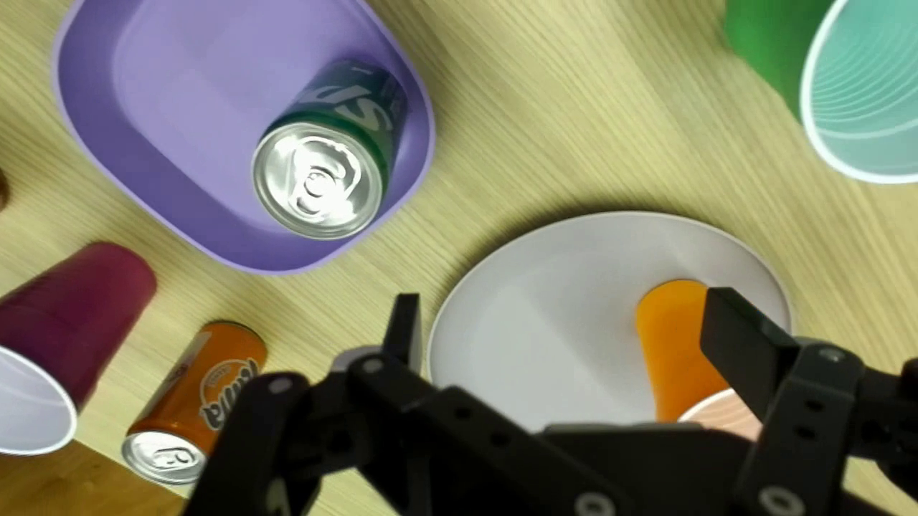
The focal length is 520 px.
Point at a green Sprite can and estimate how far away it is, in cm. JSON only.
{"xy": [326, 149], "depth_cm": 21.1}
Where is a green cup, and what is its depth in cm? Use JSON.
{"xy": [865, 112], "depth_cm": 22.9}
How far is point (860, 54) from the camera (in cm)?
25.3
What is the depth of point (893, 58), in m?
0.236
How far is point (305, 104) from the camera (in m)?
0.218
